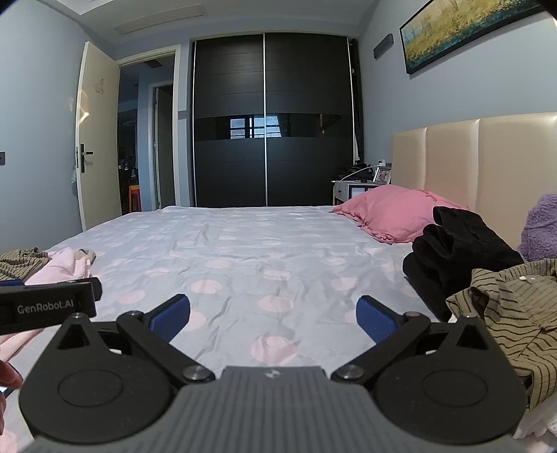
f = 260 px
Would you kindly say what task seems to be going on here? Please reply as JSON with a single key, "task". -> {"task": "unclear; possibly handling or tidying cloth items on a bed"}
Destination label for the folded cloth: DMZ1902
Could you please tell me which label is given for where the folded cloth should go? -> DMZ1902
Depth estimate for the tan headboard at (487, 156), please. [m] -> 0.76 meters.
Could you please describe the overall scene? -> This is a bedroom seen over a pair of black gripper fingers, with a bed covered in a pale, spotted sheet. A pink pillow and some dark and patterned cloth items lie along the right side, near a padded headboard. In the background there are a tall dark glossy wardrobe and an open white door, with light blue-grey walls around them.
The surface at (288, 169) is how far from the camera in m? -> 2.47 meters.
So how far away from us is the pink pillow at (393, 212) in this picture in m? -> 0.94 meters.
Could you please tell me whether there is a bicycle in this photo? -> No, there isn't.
